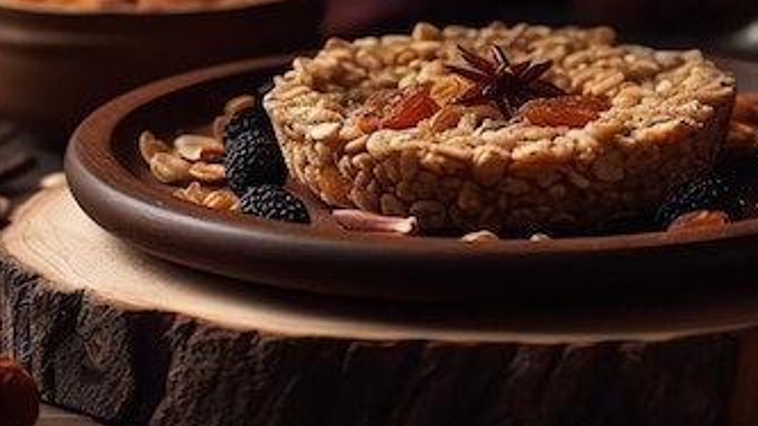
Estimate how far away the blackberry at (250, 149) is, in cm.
81.1
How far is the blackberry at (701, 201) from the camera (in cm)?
77.0
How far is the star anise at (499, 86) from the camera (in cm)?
81.6
